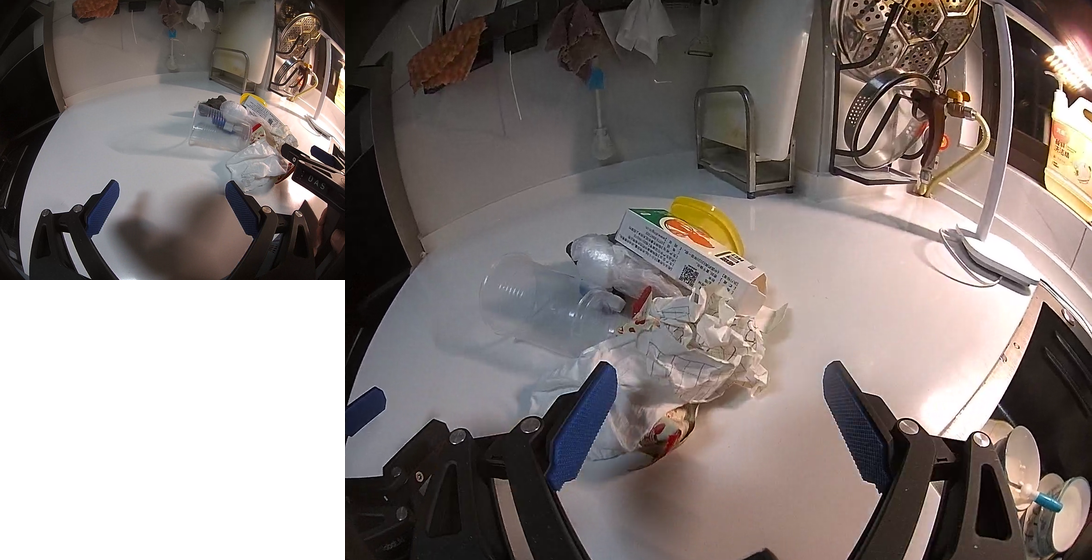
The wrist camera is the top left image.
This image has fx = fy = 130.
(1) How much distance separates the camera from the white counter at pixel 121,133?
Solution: 25 cm
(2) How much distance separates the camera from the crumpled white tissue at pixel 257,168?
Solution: 15 cm
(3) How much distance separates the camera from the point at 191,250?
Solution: 10 cm
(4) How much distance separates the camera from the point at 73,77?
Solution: 36 cm
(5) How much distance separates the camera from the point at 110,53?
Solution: 36 cm
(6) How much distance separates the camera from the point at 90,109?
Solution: 35 cm
